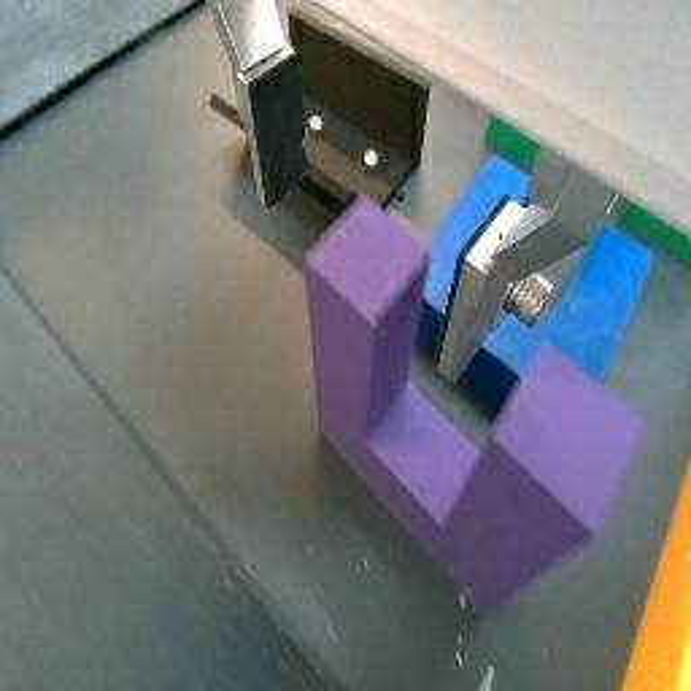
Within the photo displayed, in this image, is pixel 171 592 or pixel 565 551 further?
pixel 171 592

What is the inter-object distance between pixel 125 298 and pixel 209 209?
0.237 ft

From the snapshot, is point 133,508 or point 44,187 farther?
point 44,187

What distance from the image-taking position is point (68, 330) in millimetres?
252

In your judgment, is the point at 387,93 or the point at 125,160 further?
the point at 125,160

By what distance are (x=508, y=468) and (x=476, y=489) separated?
21mm

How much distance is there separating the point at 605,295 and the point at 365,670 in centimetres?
18.1

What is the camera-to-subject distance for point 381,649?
0.588 feet

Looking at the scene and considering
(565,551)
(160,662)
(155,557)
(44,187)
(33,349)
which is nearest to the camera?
(565,551)

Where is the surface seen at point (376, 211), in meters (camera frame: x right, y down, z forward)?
(0.013, -0.035, 0.146)

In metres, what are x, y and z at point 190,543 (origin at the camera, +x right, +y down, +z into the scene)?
(-0.064, 0.065, 0.182)

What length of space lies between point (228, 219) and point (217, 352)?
0.08m

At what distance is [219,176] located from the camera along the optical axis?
0.31 meters

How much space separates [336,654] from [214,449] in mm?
95

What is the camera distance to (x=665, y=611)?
0.17 meters

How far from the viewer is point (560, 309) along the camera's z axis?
0.21 m

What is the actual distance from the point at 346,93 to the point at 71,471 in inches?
9.93

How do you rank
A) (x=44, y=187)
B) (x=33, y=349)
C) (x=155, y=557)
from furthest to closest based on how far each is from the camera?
(x=44, y=187), (x=33, y=349), (x=155, y=557)

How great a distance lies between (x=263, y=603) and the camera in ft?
0.61

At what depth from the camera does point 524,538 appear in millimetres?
125

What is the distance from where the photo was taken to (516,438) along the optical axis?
0.11 metres

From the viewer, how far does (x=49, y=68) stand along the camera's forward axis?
343 mm

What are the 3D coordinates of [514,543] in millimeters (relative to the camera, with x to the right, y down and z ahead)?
(56, 47, 132)
